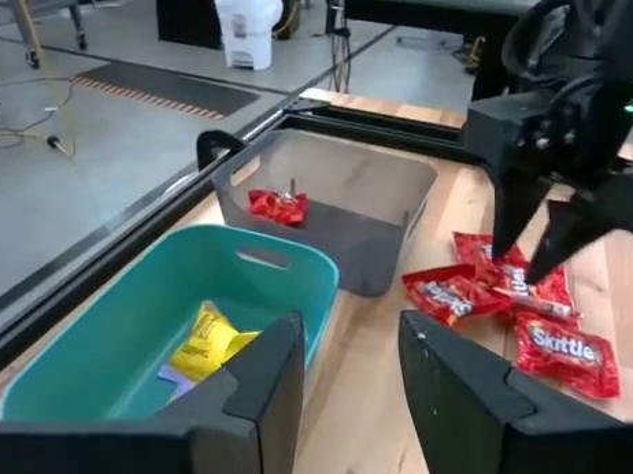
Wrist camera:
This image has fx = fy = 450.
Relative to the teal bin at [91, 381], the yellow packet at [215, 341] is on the right in the image.
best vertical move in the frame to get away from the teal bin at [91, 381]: up
